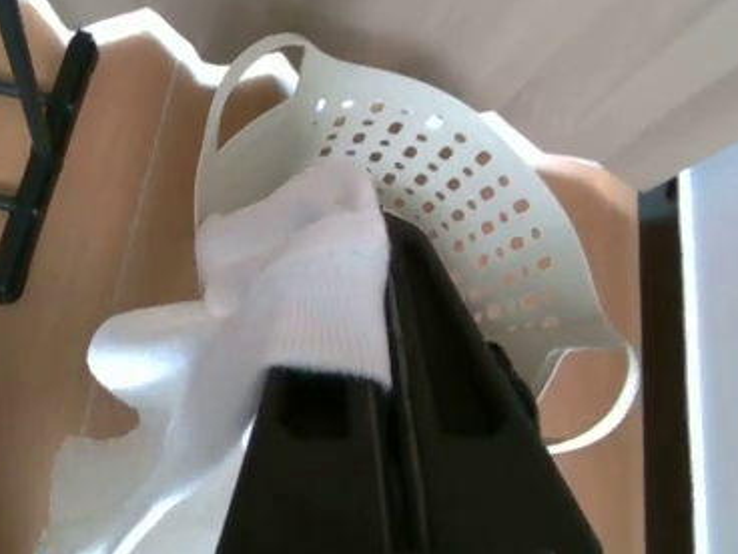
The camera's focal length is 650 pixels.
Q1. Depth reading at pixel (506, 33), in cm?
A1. Estimated at 88.1cm.

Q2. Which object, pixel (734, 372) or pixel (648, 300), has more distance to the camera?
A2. Pixel (648, 300), it's more distant.

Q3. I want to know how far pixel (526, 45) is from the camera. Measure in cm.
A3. Around 90.1cm.

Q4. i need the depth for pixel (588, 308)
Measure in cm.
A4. Roughly 68.2cm from the viewpoint.

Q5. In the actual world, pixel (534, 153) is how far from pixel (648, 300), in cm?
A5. Straight line: 31.0cm.

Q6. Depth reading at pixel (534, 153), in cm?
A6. The camera is 114.4cm from pixel (534, 153).

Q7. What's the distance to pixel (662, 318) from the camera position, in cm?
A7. About 108.7cm from the camera.

